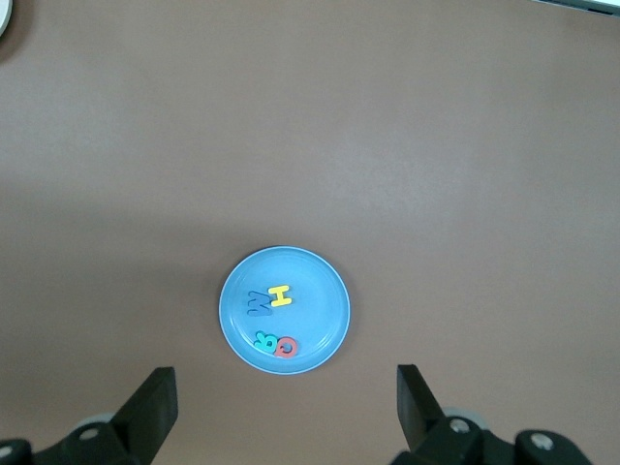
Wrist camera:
Lateral offset direction of the blue plate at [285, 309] relative to the TCP: left or right?
Answer: left
Would a 20 centimetres advance of the TCP along its approach vector fall short of the blue plate?
Answer: Yes
